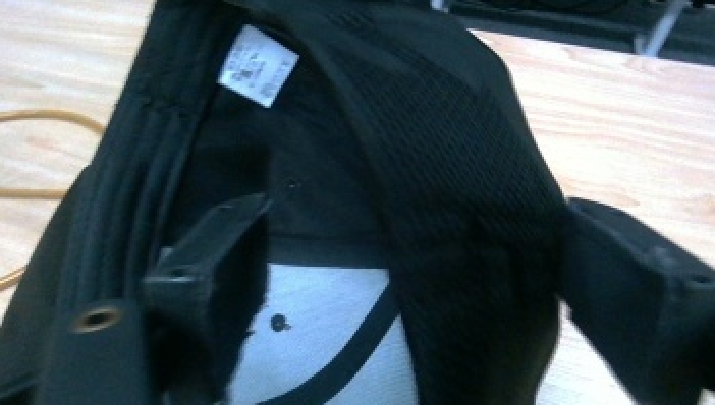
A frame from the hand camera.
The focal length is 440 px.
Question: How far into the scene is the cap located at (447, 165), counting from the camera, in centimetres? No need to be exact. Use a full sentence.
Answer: The camera is separated from the cap located at (447, 165) by 9 centimetres.

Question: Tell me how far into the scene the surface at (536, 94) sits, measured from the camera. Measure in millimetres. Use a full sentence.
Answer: The z-distance from the camera to the surface at (536, 94) is 349 millimetres.

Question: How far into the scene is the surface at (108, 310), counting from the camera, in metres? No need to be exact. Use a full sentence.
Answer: Measured from the camera, the surface at (108, 310) is 0.06 metres away.

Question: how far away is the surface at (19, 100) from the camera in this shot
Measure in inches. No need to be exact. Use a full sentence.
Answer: The surface at (19, 100) is at a depth of 13 inches.

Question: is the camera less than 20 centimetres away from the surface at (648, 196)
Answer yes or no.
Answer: no

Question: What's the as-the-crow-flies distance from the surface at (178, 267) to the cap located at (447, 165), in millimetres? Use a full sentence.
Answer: The surface at (178, 267) and the cap located at (447, 165) are 51 millimetres apart.

